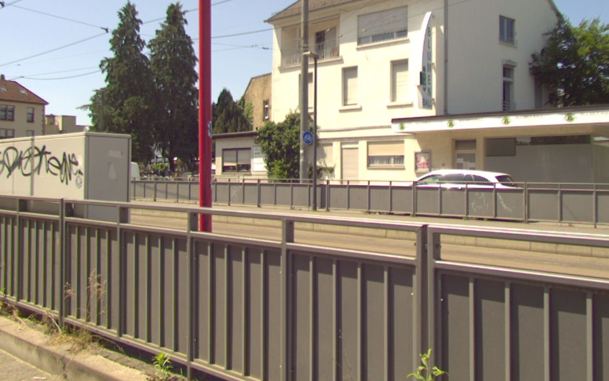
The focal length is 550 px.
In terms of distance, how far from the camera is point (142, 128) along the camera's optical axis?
4693cm

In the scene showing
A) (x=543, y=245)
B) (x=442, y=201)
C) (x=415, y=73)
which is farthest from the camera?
(x=415, y=73)

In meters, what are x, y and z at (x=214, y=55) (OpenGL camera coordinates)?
(-0.55, 0.80, -3.31)

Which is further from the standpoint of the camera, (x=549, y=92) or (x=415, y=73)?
(x=549, y=92)

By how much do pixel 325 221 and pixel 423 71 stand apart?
14418 mm

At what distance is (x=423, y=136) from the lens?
86.6 feet

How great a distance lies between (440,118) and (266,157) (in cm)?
1225

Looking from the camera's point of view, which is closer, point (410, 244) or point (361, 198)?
point (410, 244)

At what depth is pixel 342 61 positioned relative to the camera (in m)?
29.2

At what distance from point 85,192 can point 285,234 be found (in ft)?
30.7

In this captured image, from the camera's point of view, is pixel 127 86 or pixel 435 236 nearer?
pixel 435 236

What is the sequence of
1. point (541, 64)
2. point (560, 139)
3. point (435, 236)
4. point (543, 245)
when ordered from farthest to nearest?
1. point (541, 64)
2. point (560, 139)
3. point (435, 236)
4. point (543, 245)

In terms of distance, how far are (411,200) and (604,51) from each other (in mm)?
20695

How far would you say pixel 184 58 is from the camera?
50.3m

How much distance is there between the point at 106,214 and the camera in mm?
3930

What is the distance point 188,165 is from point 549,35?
101ft

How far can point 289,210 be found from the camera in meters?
17.3

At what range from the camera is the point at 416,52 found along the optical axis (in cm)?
2653

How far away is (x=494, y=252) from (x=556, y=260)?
1094 mm

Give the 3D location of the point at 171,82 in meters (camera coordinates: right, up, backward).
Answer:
(-12.07, 9.47, -49.14)

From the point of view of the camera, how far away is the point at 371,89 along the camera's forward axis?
28.1 metres

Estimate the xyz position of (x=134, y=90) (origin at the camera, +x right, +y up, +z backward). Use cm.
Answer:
(-1480, 846, -4726)

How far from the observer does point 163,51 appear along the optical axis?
4962cm
